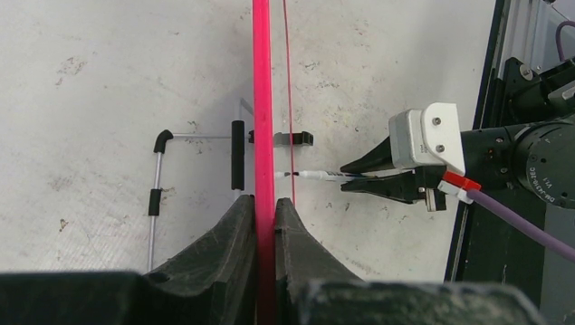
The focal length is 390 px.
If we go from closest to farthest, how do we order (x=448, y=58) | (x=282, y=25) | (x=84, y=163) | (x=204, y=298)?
(x=204, y=298) < (x=84, y=163) < (x=282, y=25) < (x=448, y=58)

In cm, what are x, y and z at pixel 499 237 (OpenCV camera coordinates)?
(29.4, 10.4, 54.7)

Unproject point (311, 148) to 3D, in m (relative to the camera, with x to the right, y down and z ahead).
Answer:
(0.029, -0.016, 0.471)

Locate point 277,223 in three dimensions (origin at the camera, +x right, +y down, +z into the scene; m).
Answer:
(-0.003, 0.017, 0.112)

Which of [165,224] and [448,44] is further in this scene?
[448,44]

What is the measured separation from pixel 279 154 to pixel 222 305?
39.4cm

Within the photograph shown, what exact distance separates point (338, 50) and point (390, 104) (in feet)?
0.338

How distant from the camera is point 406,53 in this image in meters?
0.577

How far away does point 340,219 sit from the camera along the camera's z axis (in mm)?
460

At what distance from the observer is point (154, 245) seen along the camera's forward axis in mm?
375

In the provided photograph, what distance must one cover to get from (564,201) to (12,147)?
447 mm

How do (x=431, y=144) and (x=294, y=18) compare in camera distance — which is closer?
(x=431, y=144)

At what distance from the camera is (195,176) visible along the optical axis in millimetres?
407

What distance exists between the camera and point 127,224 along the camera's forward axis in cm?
37.0

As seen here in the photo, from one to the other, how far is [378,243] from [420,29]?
0.344 m

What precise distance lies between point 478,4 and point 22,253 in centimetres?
74.5

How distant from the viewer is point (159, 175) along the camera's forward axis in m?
0.393

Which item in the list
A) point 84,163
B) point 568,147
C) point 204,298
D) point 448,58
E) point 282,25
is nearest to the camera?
point 204,298

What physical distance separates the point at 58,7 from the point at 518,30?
72.2cm

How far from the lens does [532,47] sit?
0.705 meters

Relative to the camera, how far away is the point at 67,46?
0.392 metres

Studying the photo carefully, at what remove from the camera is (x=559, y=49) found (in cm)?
72.8

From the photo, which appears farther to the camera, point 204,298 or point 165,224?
point 165,224
